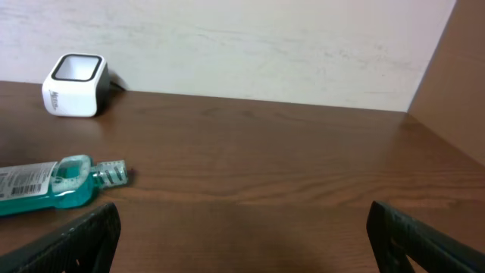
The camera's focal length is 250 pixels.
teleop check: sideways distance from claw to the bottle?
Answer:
Left: 19.5 centimeters.
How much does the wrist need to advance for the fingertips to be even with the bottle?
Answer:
14.2 centimeters.
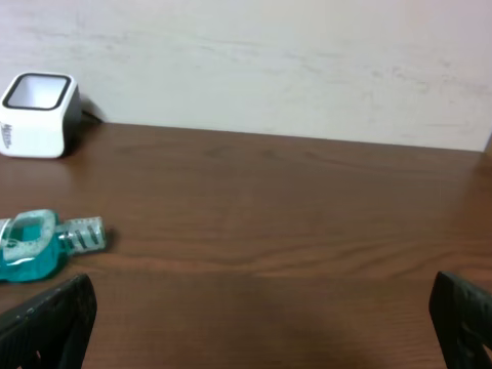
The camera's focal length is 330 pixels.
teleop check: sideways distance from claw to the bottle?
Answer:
Left: 19.4 centimeters.
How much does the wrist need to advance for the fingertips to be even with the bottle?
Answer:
14.4 centimeters.
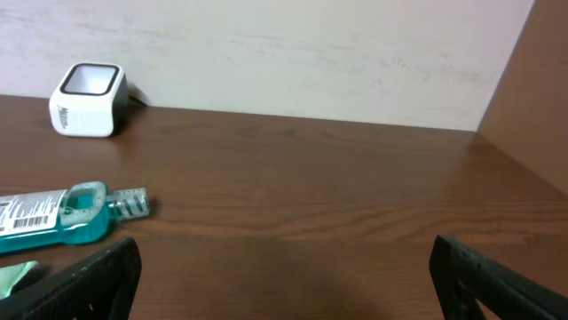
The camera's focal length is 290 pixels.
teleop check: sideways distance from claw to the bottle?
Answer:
Left: 19.5 centimeters.
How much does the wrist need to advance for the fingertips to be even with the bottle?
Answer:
14.2 centimeters.
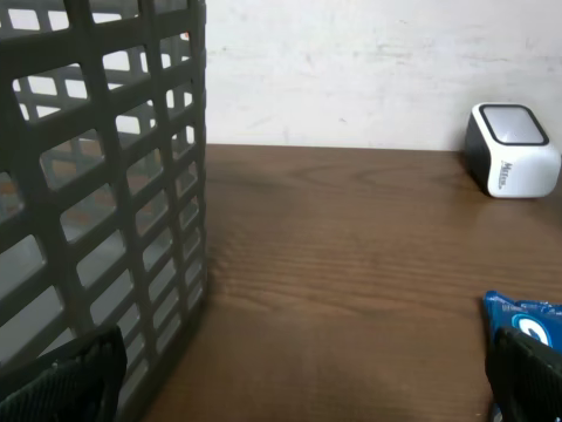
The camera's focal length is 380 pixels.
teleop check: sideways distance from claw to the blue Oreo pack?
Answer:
Right: 18.0 centimeters.
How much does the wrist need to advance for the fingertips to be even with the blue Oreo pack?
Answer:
14.9 centimeters.
